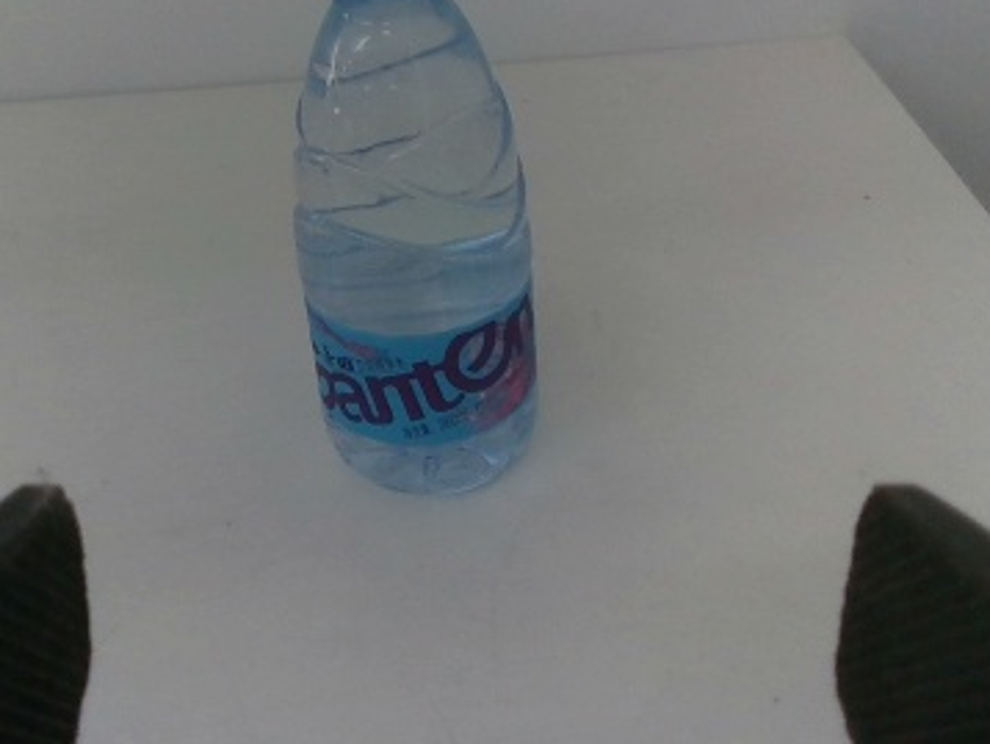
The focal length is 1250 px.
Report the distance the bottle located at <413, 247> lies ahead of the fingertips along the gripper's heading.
Roughly 7.9in.
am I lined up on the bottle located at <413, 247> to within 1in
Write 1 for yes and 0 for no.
0
